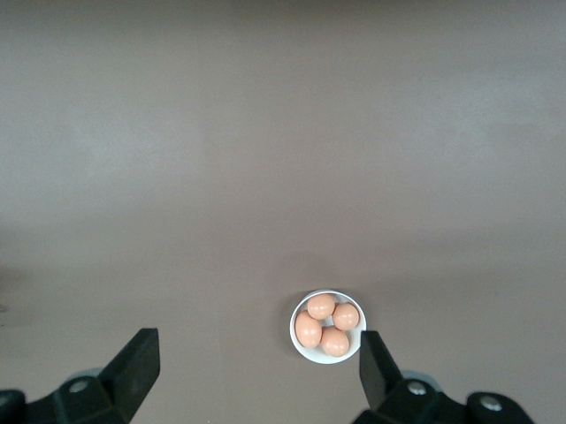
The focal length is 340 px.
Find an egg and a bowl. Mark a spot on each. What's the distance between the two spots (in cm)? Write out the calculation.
Egg: pixel (307, 327), depth ≈ 52.9 cm
Bowl: pixel (313, 353), depth ≈ 53.7 cm
Offset across the image ≈ 4.6 cm
Depth offset = 53.7 − 52.9 = 0.8 cm
Total distance = √(offset across the image² + depth offset²) = √(4.6² + 0.8²) = 4.7 cm
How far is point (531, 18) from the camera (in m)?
0.519
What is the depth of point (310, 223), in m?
0.555
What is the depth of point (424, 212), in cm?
55.2
